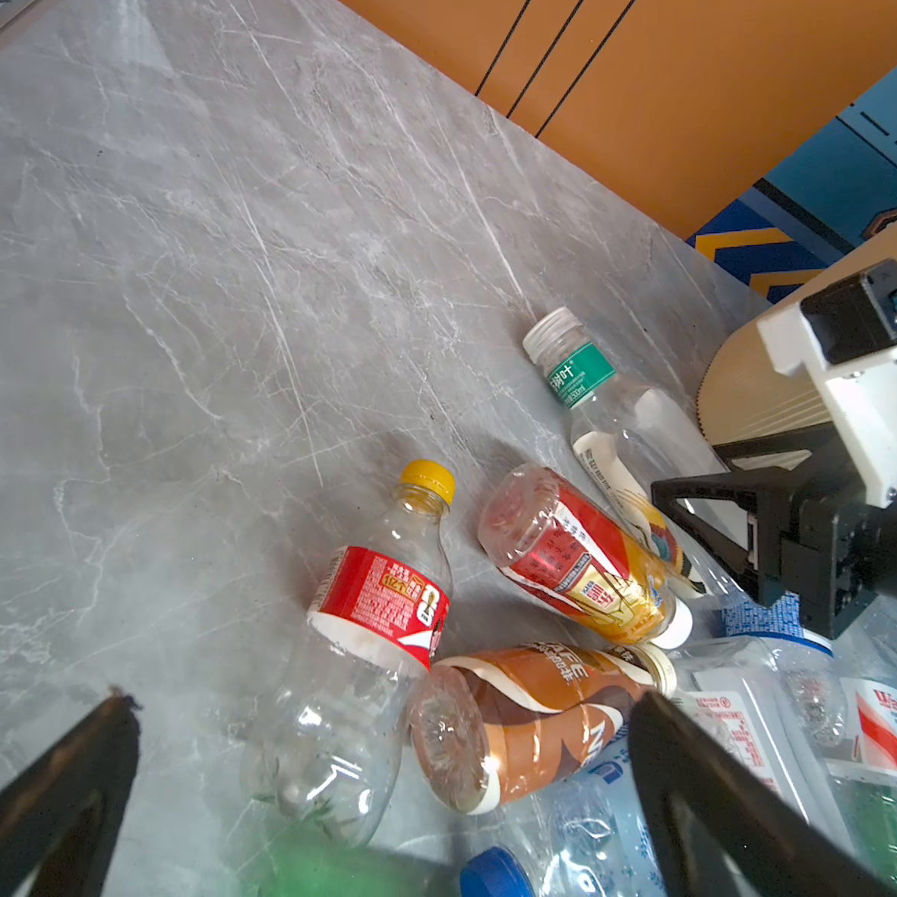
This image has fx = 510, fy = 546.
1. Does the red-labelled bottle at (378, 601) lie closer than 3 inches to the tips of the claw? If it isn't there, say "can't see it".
no
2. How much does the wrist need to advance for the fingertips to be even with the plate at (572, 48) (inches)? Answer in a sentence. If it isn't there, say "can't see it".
can't see it
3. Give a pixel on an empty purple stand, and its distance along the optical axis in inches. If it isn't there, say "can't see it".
can't see it
